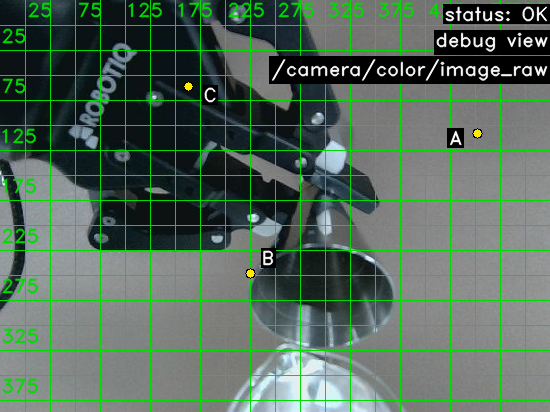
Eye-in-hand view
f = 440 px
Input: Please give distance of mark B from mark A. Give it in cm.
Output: Roughly 22.6 cm in a straight line.
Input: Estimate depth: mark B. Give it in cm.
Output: Maybe 40.8 cm.
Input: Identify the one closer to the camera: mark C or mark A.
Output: Mark C is closer to the camera.
